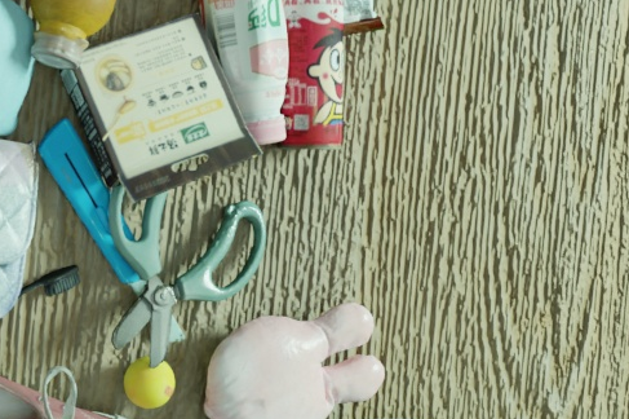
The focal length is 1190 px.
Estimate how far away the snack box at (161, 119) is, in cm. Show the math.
Endpoints: (128, 35), (190, 182)
Physical span ≈ 12.3 cm
Apparent span = sqrt((190 - 128)^2 + (182 - 35)^2) = 160 px
Distance = focal length * physical span / apparent span = 1190 * 12.3 / 160 = 91.5 cm
